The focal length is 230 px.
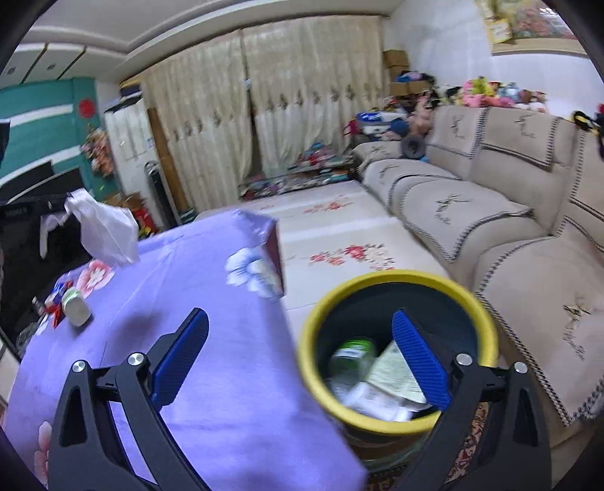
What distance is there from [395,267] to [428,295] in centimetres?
79.2

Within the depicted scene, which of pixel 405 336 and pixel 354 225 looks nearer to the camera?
pixel 405 336

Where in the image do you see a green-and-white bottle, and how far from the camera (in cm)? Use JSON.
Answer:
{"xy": [353, 358], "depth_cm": 27.9}

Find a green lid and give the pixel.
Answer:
(73, 294)

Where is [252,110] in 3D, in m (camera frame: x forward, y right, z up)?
(2.348, -0.560, 1.601)

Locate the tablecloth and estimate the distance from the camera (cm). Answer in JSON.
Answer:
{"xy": [211, 302], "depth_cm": 26.8}

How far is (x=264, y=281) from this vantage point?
29.3 centimetres

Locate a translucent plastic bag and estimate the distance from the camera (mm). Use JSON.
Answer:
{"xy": [105, 230], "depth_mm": 192}

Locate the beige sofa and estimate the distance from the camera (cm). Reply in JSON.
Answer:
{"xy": [471, 219], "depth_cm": 73.2}

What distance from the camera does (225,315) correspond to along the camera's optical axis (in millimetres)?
247

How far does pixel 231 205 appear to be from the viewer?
2.626 metres

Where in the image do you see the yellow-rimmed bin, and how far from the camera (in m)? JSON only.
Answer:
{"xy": [377, 281], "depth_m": 0.320}

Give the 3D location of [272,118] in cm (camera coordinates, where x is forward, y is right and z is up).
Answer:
(241.4, -32.0, 151.1)

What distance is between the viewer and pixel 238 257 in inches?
13.50

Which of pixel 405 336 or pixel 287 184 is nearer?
pixel 405 336

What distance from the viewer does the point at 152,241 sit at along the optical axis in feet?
1.439

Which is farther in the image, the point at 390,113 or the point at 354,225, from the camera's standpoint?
the point at 390,113

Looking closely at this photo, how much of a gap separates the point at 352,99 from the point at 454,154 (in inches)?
58.78

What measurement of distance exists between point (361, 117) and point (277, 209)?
1.219 metres

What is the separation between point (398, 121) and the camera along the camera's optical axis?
5.864ft

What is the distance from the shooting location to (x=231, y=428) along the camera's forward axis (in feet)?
0.430

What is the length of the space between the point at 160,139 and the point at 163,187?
28.60 inches

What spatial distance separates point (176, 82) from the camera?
1979 mm
